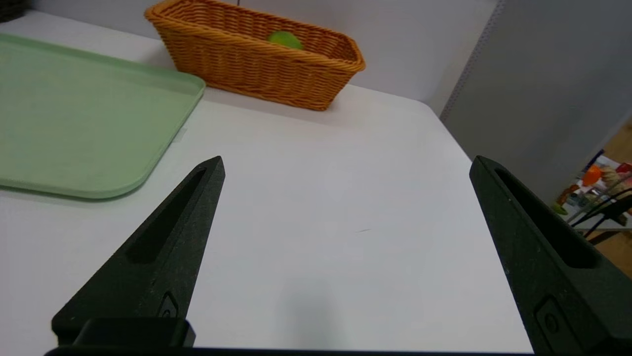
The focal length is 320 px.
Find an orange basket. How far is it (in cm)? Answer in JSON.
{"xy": [214, 32], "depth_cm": 38.8}
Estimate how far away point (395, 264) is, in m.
0.270
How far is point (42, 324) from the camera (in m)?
0.171
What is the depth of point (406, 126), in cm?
52.5
